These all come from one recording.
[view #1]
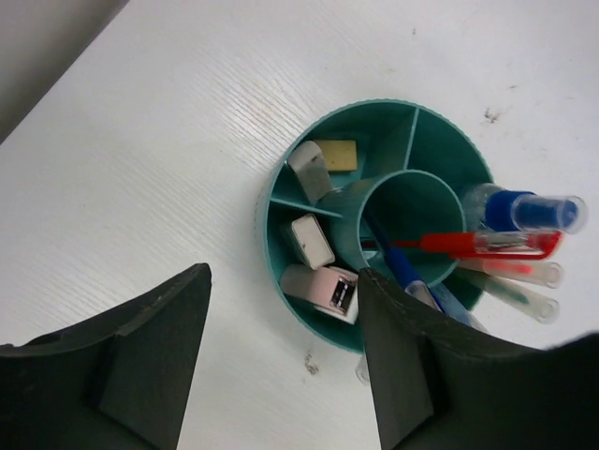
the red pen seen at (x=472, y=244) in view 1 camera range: 17.8 centimetres
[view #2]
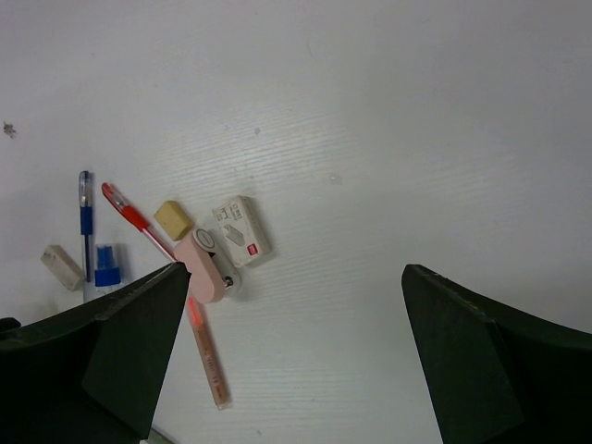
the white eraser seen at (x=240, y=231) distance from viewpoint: 30.7 centimetres
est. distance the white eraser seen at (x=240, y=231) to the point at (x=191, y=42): 18.1 centimetres
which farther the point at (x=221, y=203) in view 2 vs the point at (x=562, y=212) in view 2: The point at (x=221, y=203) in view 2
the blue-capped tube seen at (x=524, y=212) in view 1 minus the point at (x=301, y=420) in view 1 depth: -14.0 centimetres
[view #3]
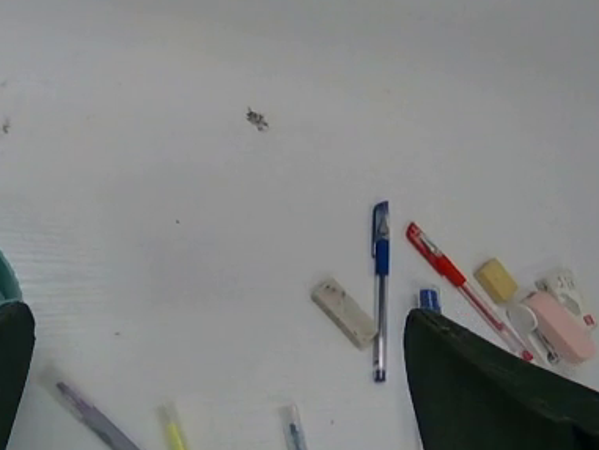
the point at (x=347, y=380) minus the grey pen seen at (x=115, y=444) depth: 8.4 centimetres
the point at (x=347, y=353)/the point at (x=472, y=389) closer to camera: The point at (x=472, y=389)
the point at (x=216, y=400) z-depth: 40.9 centimetres
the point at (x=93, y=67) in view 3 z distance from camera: 46.6 centimetres
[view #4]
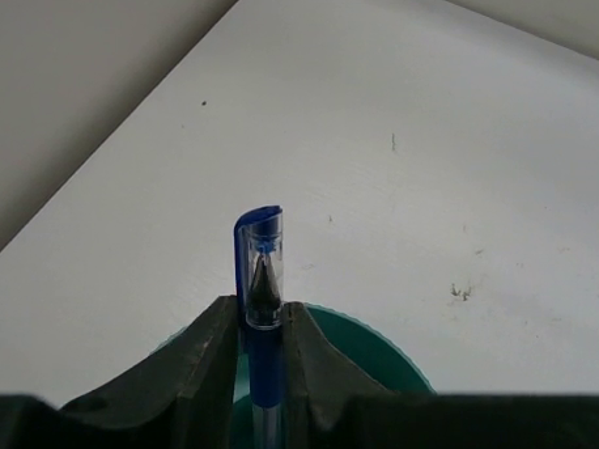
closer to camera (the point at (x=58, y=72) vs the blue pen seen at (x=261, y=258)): The blue pen seen at (x=261, y=258)
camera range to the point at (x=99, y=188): 36.9 centimetres
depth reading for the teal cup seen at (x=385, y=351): 22.8 centimetres
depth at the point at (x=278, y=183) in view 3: 49.3 centimetres
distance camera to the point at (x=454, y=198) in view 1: 18.5 centimetres
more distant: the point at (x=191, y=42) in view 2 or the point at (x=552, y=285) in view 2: The point at (x=191, y=42) in view 2
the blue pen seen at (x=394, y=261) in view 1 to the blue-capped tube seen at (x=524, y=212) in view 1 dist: 6.5 centimetres
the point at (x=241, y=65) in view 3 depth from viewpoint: 52.3 centimetres
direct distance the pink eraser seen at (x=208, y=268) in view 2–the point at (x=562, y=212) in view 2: 26.5 centimetres
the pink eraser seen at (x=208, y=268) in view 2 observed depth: 30.1 centimetres
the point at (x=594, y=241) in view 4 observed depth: 37.7 centimetres
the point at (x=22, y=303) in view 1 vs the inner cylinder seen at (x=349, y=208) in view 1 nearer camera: The inner cylinder seen at (x=349, y=208) in view 1
